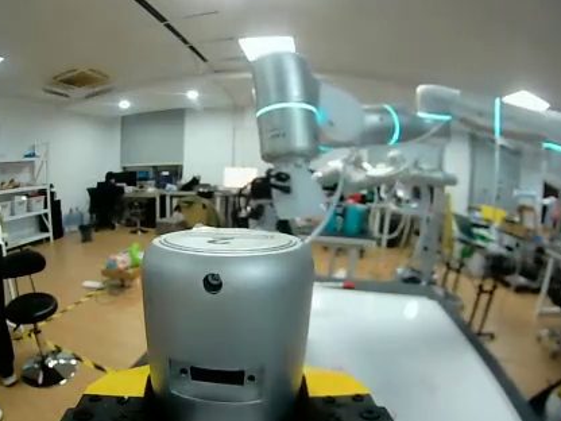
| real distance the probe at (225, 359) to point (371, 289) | 0.78 m |
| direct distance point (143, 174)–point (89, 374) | 4.81 m |
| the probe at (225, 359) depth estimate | 0.06 m |
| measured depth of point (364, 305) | 0.66 m |
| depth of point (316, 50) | 3.07 m |
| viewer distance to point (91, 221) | 4.79 m |
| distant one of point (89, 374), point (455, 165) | Point (455, 165) |
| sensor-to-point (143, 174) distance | 5.29 m |
